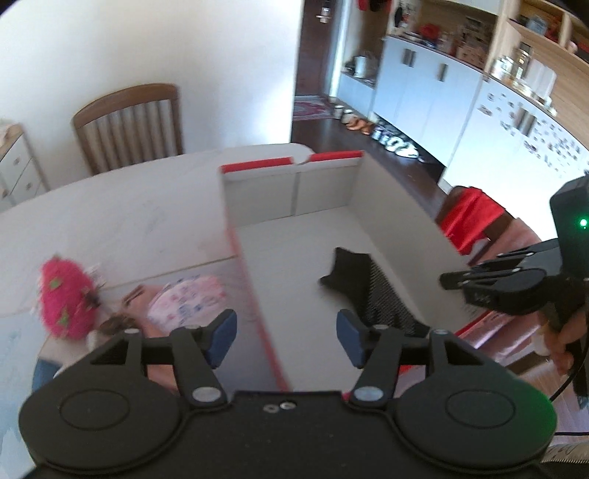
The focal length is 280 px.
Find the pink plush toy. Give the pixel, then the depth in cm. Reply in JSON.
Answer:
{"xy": [66, 299], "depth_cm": 21.1}

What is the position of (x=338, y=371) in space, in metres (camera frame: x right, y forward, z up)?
(0.052, 0.268, -0.128)

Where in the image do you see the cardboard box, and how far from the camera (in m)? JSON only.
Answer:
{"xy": [295, 206], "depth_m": 0.396}

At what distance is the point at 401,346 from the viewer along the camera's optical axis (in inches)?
3.30

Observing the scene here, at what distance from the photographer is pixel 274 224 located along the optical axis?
0.40 m

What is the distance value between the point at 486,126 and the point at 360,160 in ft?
5.22

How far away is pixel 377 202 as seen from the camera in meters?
0.37

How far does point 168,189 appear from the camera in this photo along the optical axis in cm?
43.9

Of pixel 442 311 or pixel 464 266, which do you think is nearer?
pixel 464 266

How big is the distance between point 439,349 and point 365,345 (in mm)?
27

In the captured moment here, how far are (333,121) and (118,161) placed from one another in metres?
2.03

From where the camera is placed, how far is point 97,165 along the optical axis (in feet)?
2.91

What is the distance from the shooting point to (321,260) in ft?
1.19

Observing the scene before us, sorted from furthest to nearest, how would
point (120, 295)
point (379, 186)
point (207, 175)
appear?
point (207, 175)
point (379, 186)
point (120, 295)

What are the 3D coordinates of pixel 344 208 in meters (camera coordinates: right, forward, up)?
(0.089, 0.433, 0.067)

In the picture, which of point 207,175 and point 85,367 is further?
point 207,175

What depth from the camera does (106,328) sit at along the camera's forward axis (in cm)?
22.6

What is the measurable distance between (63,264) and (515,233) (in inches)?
28.68

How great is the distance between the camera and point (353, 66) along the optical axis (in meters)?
2.33
